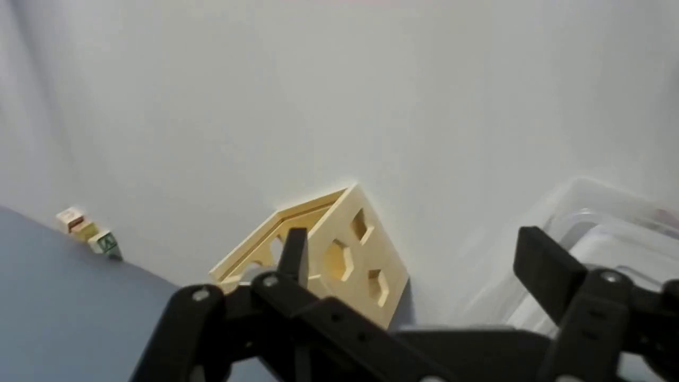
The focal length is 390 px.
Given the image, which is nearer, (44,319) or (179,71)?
(179,71)

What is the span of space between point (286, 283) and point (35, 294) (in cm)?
82.0

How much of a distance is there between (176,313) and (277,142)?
1.289ft

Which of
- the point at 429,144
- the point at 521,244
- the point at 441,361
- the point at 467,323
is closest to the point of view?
the point at 441,361

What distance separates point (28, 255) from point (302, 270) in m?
0.908

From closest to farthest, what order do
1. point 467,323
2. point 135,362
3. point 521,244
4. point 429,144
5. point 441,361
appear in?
1. point 441,361
2. point 521,244
3. point 429,144
4. point 467,323
5. point 135,362

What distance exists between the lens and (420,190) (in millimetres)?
427

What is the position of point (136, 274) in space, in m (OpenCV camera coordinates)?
(-0.406, 0.161, 0.772)

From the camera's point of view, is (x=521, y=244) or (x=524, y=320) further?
(x=524, y=320)

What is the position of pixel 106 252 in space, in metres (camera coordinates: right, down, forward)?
(-0.487, 0.124, 0.808)

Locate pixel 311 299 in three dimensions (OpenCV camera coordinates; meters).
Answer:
(-0.008, 0.029, 0.107)

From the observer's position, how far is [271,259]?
1.625ft

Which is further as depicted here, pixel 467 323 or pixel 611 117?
pixel 467 323

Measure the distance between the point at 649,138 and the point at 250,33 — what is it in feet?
1.274

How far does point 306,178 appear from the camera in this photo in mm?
487

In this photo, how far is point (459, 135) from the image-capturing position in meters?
0.380

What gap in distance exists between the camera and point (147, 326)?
0.672m

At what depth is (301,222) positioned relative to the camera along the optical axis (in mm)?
517

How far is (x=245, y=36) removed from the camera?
43.0cm

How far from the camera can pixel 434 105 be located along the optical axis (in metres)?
0.376

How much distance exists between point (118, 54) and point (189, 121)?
5.13 inches

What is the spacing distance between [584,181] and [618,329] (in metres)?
0.309

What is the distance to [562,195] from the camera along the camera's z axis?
0.365m
